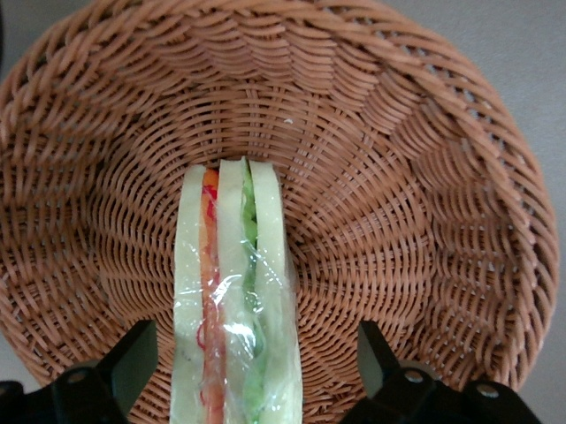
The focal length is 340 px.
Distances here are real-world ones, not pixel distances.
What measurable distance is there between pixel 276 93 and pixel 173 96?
0.183 ft

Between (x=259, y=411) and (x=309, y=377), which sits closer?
(x=259, y=411)

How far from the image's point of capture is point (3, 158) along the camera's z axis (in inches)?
6.64

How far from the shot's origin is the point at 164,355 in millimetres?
243

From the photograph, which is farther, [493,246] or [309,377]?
[309,377]

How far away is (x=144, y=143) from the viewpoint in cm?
19.5

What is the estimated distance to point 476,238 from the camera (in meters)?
0.164

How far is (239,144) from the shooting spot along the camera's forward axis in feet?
0.617

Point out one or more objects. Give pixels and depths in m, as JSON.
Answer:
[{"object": "sandwich", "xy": [235, 301], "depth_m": 0.142}, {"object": "basket weave", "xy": [398, 222], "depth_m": 0.189}]

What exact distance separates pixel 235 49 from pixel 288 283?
0.359ft

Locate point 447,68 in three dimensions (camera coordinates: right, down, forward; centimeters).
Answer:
(6.0, -5.5, 12.6)

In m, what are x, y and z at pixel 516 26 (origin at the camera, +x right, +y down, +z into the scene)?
(0.113, -0.093, 0.167)

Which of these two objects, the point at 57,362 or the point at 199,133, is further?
the point at 57,362

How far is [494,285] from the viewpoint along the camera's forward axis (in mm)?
163

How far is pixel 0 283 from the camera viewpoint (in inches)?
7.70

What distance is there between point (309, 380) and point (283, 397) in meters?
0.111

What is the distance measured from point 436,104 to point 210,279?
0.116 m

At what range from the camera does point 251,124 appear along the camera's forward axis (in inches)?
7.20
